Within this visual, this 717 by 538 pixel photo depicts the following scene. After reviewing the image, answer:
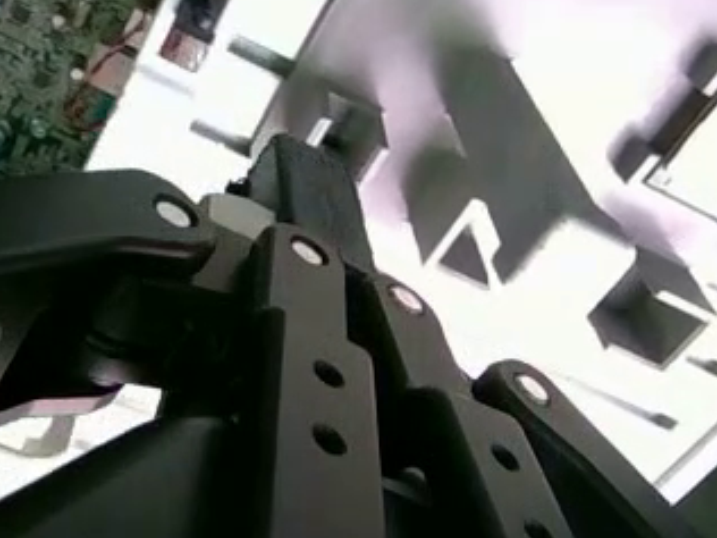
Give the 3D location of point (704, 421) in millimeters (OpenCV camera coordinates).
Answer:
(178, 79, 498)

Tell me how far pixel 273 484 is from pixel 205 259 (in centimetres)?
4.7

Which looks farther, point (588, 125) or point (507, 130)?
point (588, 125)

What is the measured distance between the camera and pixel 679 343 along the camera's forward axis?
16.25 inches

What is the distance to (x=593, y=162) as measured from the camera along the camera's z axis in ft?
1.32

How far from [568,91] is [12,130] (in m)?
0.23

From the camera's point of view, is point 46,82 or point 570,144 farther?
point 570,144

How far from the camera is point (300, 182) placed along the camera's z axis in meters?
0.15

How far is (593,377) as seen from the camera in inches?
18.74

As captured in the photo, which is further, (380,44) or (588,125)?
(588,125)

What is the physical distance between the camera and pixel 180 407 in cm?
11.1

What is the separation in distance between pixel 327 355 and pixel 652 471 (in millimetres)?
455

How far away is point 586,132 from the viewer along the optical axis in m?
0.39

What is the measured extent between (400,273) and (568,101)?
108mm

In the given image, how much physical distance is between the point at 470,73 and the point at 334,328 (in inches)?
11.13

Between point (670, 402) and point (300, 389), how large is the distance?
17.11 inches

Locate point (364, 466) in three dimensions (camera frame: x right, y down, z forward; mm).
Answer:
(0, 18, 86)

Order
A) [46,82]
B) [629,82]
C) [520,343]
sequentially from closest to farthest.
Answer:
[46,82] < [629,82] < [520,343]

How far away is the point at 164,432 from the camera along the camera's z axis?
86 millimetres

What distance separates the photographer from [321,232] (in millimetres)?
138

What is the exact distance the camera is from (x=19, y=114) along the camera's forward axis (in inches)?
13.79

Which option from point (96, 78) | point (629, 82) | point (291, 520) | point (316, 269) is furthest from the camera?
point (629, 82)

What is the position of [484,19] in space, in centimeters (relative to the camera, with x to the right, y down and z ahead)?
(4.9, -9.9, 36.3)
